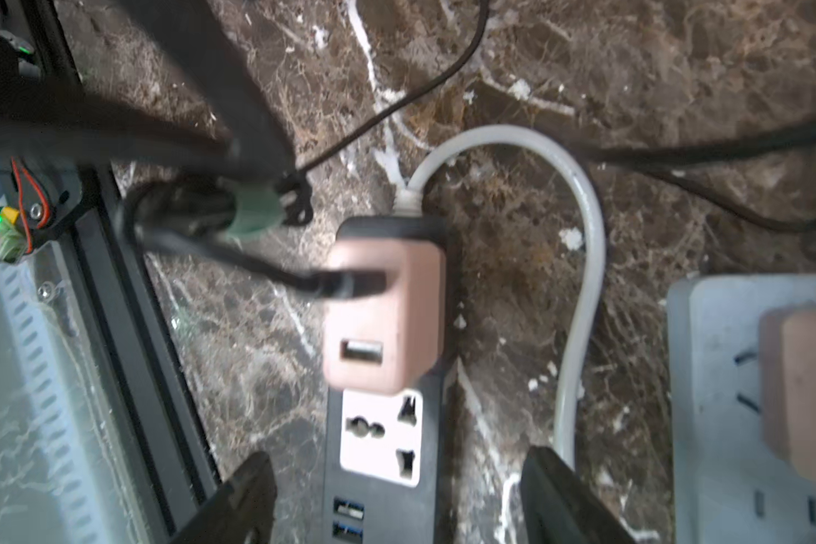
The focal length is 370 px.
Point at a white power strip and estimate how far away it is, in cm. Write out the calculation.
Position in the image: (381, 428)
Opposite edges: (340, 434), (421, 438)
Span in the image = √((421 − 340)² + (438 − 434)²) = 81 px
True span ≈ 3.4 cm
Depth = focal length × true span ÷ span in the image = 370 × 3.4 ÷ 81 = 15.5 cm
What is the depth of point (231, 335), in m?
0.210
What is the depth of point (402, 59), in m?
0.180
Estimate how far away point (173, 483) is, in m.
0.219
